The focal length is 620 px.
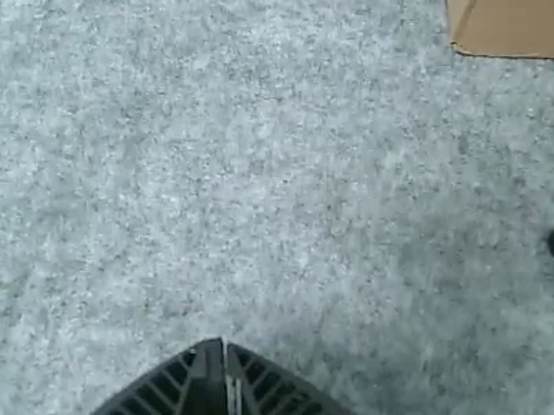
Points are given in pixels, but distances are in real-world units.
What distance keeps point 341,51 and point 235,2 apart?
3.9 centimetres

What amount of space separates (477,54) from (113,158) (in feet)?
0.393

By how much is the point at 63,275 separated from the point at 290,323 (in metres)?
0.063

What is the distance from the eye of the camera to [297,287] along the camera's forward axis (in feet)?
0.553

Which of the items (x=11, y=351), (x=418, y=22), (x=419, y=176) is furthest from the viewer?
(x=418, y=22)

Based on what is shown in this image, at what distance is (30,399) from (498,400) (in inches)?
4.67

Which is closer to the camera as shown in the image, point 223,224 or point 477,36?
point 223,224

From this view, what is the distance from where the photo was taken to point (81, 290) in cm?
16.4

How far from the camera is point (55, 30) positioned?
7.88 inches

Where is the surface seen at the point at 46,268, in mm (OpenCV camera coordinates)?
(-63, 17, 166)

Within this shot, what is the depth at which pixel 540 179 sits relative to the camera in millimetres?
187

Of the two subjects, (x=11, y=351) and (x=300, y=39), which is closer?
(x=11, y=351)

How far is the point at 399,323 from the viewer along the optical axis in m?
0.166

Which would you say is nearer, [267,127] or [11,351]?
[11,351]

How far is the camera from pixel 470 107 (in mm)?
197

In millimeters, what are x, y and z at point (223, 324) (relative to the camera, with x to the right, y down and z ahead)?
(-14, 31, 163)

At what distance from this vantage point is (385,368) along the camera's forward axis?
0.526ft

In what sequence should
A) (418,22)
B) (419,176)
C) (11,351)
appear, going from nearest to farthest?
(11,351), (419,176), (418,22)

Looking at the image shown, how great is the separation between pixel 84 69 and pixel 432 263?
120 millimetres

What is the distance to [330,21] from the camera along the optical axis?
0.686ft

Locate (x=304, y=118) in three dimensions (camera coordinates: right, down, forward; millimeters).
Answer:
(8, -27, 192)

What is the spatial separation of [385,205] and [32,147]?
0.104 metres

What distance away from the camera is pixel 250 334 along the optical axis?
162 millimetres
